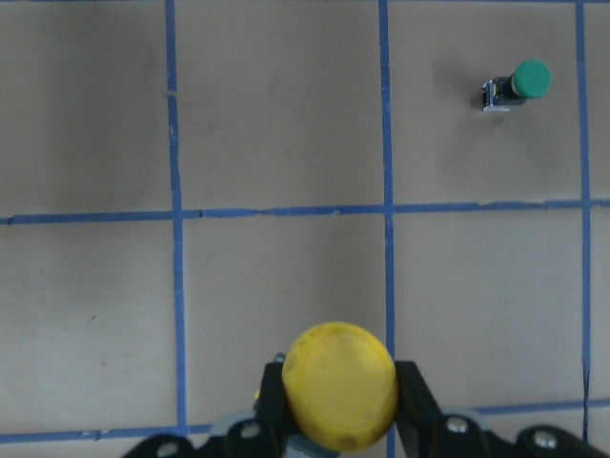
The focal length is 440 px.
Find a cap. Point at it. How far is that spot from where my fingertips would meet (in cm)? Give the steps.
Where the fingertips would meet: at (339, 388), depth: about 16.0 cm
Cap: at (340, 381), depth: about 13.9 cm
Forward = object depth - fingertip depth = 13.9 - 16.0 = -2.1 cm
Right of the fingertips: about -0.1 cm
Down from the fingertips: about -1.0 cm
Straight-line distance = sqrt(forward^2 + right^2 + down^2) = sqrt((-2.1)^2 + (-0.1)^2 + (-1.0)^2) = 2.3 cm
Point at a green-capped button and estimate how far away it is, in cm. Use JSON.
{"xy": [519, 85], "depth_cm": 44.1}
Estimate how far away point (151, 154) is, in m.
0.489
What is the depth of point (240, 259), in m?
0.500
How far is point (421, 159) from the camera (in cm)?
51.0
